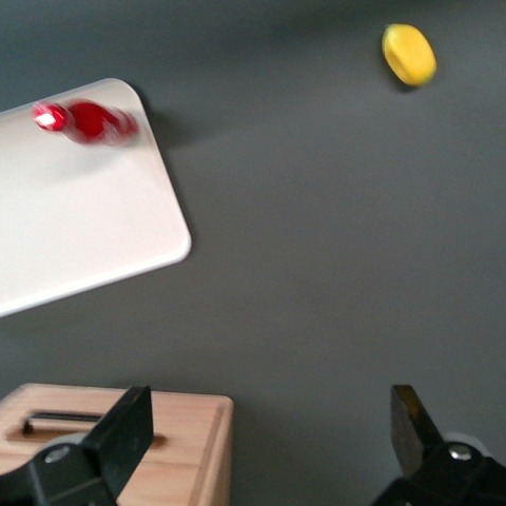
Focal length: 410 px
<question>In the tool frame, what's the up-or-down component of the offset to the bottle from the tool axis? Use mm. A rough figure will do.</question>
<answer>163 mm up.</answer>
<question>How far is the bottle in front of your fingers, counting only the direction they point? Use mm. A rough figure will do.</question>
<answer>326 mm.</answer>
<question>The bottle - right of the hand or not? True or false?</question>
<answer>False.</answer>
